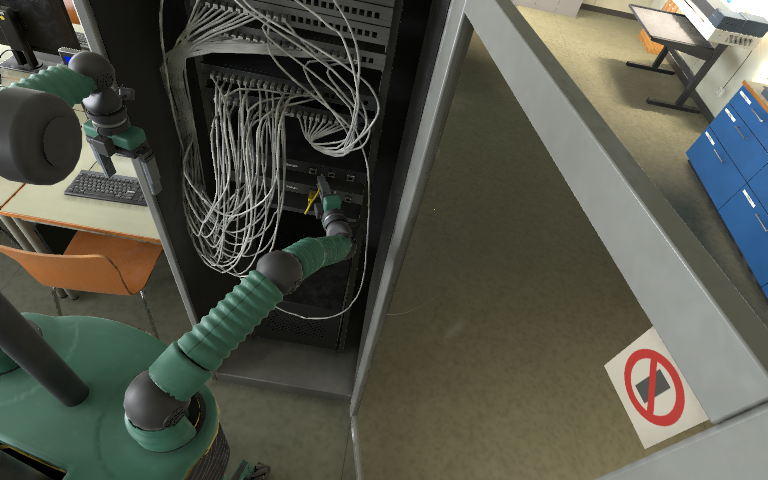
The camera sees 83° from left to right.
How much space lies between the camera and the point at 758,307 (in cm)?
314.7

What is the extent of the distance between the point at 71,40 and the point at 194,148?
1816mm

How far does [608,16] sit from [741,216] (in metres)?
4.534

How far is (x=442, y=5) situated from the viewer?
93.6 cm

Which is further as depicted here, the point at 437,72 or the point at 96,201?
the point at 96,201

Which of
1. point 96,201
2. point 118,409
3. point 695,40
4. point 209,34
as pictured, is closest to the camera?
point 118,409

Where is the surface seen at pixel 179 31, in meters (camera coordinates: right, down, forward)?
(-0.571, -0.582, 1.215)

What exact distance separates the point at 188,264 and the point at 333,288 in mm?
723

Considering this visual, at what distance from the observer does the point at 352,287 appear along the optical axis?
1860 millimetres

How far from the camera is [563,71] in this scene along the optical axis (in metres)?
0.476

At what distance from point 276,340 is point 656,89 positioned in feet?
17.551

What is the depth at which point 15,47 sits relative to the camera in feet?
7.863

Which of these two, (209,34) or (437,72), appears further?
(209,34)

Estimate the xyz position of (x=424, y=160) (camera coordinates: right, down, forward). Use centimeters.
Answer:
(8.5, -16.8, 91.8)

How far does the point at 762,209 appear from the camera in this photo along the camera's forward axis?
3270mm

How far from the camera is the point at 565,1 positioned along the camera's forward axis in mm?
6211

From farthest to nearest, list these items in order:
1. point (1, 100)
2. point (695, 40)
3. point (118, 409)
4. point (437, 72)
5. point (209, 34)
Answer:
point (695, 40), point (209, 34), point (118, 409), point (437, 72), point (1, 100)

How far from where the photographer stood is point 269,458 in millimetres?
2044

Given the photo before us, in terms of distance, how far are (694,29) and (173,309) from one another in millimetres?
5864

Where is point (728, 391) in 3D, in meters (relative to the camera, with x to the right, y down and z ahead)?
(0.221, 0.097, 0.280)

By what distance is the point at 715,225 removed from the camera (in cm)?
369.0

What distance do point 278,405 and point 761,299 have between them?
348.5 cm

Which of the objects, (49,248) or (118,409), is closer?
(118,409)
